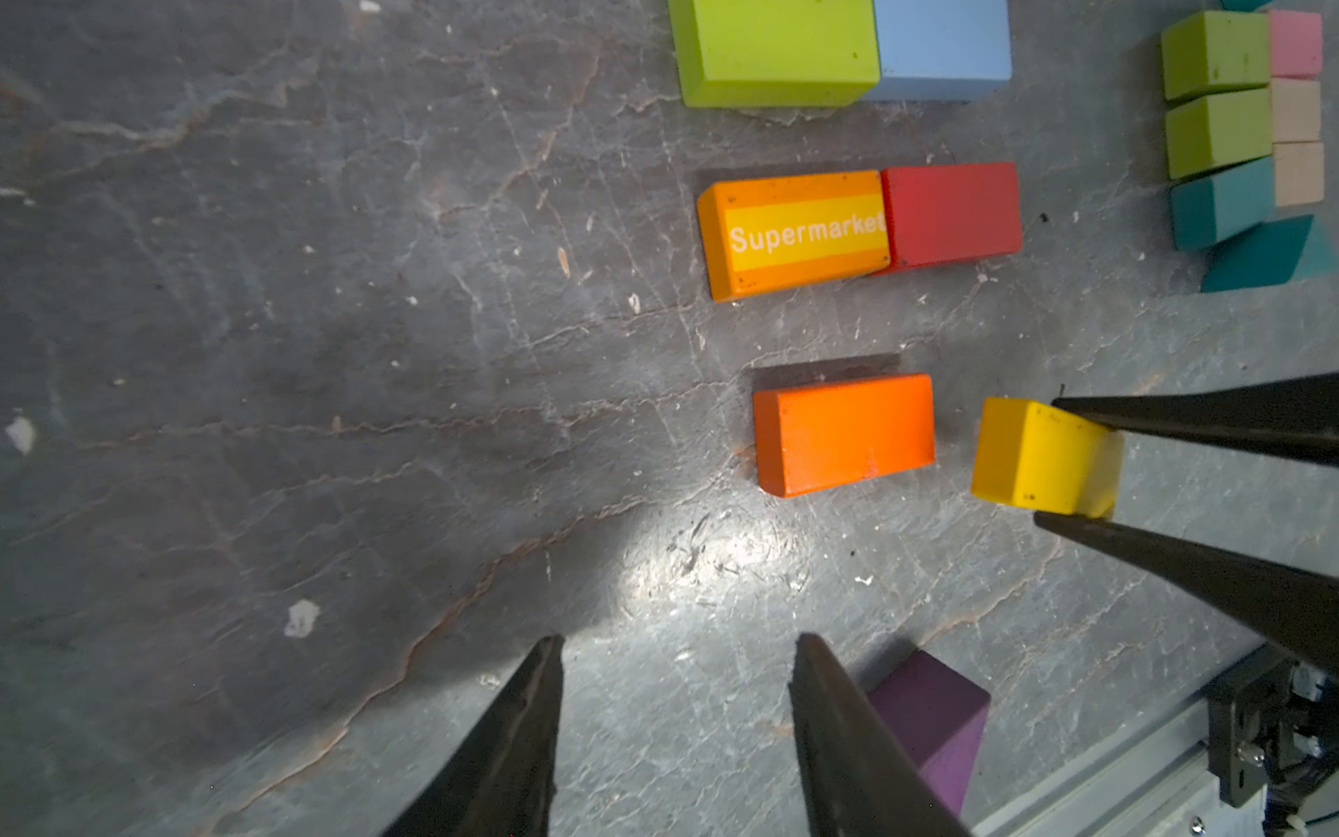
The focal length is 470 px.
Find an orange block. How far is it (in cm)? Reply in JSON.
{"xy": [844, 434], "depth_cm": 14.4}
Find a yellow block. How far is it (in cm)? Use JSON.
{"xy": [1036, 454], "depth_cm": 13.9}
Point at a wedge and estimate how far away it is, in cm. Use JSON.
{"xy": [934, 718], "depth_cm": 15.7}
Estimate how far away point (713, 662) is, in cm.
14.8
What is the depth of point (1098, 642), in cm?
22.4
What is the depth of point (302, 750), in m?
0.109
